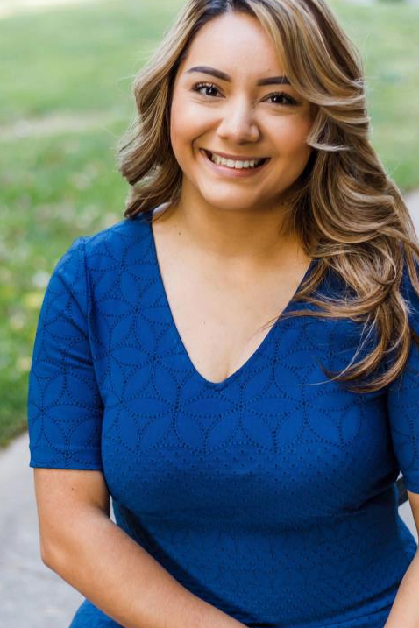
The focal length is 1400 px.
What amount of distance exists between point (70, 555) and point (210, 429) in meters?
0.32

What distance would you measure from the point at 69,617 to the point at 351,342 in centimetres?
178

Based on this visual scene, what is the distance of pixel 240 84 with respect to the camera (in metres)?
2.16

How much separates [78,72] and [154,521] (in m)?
8.22

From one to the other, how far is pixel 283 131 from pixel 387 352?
0.38 m

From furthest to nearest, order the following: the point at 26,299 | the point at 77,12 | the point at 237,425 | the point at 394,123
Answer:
the point at 77,12 > the point at 394,123 > the point at 26,299 > the point at 237,425

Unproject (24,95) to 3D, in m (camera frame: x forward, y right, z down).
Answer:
(9.62, -1.27, -1.50)

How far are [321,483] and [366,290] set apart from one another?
0.31m

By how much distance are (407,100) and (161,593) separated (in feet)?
23.6

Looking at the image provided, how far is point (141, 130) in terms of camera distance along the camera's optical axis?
2376 millimetres

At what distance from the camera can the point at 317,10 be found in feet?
7.02

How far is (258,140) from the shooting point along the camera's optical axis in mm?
2178

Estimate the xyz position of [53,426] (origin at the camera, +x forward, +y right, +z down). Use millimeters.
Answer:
(2233, -248, 181)

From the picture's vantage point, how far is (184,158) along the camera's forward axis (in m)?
2.26

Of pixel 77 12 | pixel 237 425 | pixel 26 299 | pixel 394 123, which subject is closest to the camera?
pixel 237 425

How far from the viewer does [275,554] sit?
217 centimetres

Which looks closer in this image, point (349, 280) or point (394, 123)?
point (349, 280)

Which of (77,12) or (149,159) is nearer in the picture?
(149,159)

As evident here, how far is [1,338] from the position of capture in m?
5.41

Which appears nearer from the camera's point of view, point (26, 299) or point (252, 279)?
point (252, 279)

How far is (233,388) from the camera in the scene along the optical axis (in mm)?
2157

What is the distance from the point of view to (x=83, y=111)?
29.9 feet

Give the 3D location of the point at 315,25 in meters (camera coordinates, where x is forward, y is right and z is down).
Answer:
(2.13, 0.16, -0.44)
